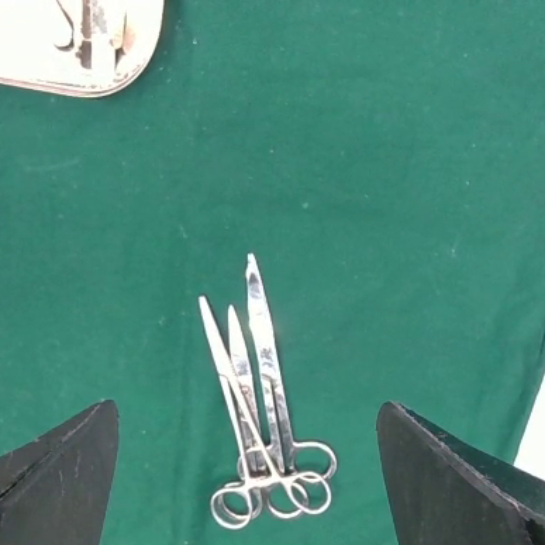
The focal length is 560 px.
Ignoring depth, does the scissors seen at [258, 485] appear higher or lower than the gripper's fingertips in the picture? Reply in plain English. In the picture, the scissors seen at [258, 485] appears lower than the gripper's fingertips.
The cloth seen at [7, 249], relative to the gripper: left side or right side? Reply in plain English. Relative to my fingers, the cloth is on my left.
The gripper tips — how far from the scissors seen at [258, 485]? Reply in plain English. The gap from the gripper tips to the scissors seen at [258, 485] is around 7.1 inches.
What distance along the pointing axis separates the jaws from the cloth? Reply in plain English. In the gripper's forward direction, the gap from the tips to the cloth measures 5.4 inches.
